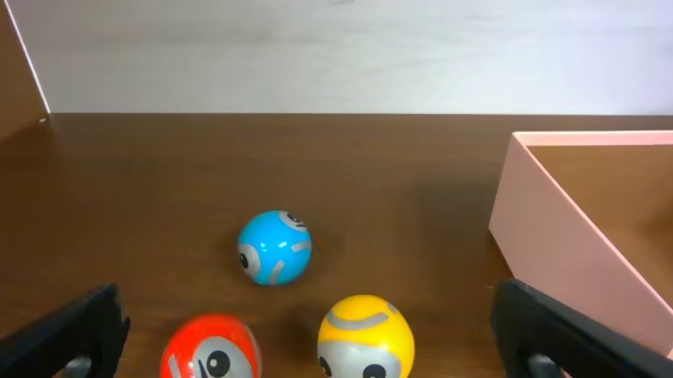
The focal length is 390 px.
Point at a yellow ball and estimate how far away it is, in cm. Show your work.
Pixel: (365, 336)
Edges: (318, 336), (413, 336)
Size in the image = 413 − 318 = 95 px
Actual size ≈ 5.7 cm
Depth = focal length × actual size ÷ size in the image = 390 × 5.7 ÷ 95 = 23.4 cm
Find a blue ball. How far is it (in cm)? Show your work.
Pixel: (276, 246)
Edges: (275, 209), (275, 284)
Size in the image = 284 − 209 = 75 px
Actual size ≈ 5.8 cm
Depth = focal length × actual size ÷ size in the image = 390 × 5.8 ÷ 75 = 30.2 cm
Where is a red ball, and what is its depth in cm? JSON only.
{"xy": [211, 348], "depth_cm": 20.8}
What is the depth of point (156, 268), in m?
0.346
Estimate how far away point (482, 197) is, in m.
0.419
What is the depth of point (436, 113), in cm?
61.6
